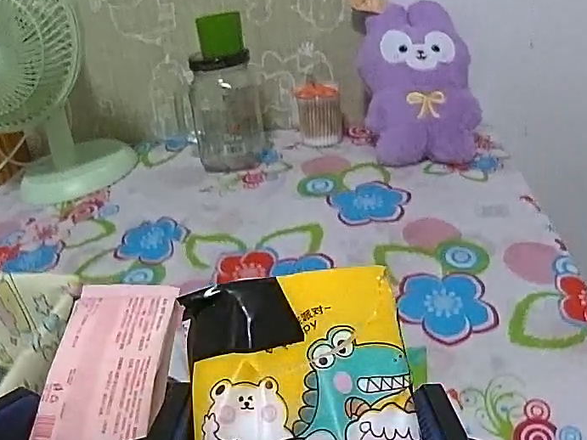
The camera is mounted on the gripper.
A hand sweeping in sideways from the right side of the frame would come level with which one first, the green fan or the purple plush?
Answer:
the purple plush
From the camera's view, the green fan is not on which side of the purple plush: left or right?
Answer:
right
